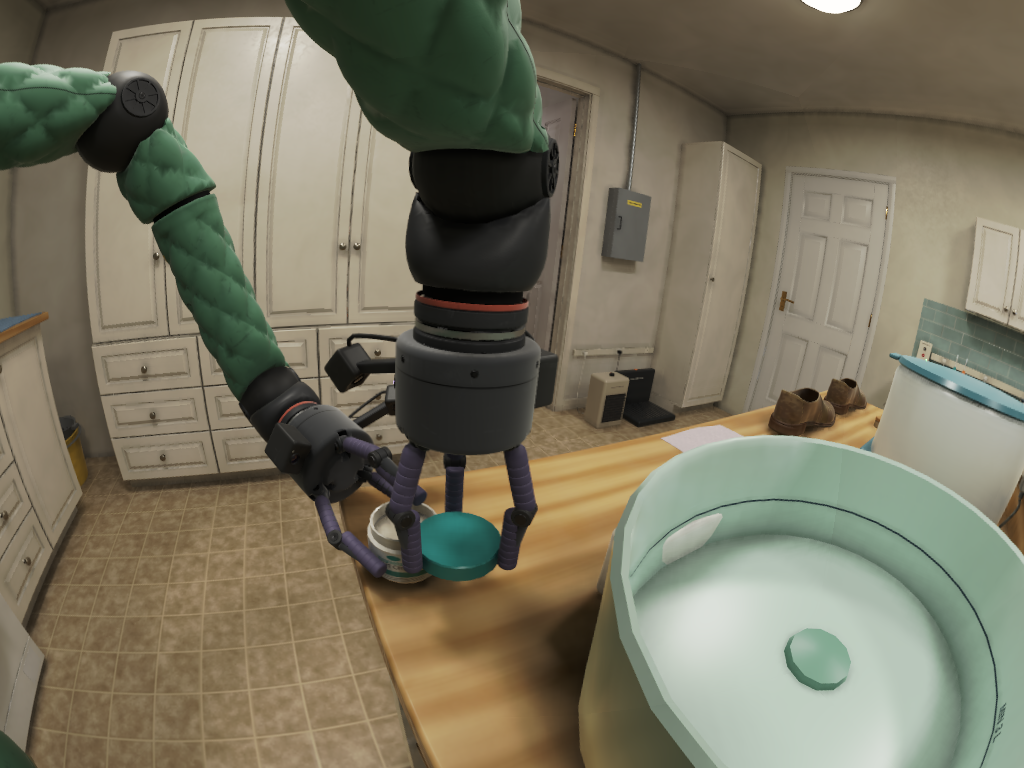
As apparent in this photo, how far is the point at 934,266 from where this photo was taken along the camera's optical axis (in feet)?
5.229

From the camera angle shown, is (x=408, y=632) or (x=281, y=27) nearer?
(x=408, y=632)

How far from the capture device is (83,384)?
139.7 centimetres

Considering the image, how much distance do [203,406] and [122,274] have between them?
2.171ft

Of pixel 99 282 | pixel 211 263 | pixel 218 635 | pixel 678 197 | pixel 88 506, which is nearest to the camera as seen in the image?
pixel 211 263

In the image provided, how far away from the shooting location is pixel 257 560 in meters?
1.260

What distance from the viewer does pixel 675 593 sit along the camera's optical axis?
0.926 feet

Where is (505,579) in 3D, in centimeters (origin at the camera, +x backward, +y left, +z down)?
(-34.1, 0.6, 16.9)

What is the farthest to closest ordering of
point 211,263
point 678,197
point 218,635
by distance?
point 678,197 → point 218,635 → point 211,263

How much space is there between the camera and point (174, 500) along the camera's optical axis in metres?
1.428

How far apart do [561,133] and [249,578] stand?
2918mm

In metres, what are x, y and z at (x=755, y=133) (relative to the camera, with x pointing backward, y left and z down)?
(-2.582, -1.945, -2.001)

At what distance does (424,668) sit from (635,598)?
16.1 cm

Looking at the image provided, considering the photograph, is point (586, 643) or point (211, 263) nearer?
point (586, 643)

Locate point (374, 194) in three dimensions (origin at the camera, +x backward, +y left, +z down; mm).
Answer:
(-1543, 559, -770)

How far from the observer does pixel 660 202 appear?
2739 millimetres

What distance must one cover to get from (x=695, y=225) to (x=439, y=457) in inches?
91.36

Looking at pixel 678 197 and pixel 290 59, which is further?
pixel 678 197

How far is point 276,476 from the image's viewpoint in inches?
69.89

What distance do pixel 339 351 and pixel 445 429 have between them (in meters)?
0.105

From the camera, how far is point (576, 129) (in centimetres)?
236.2

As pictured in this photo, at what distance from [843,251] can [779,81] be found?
1.227 metres

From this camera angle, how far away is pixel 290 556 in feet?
4.337
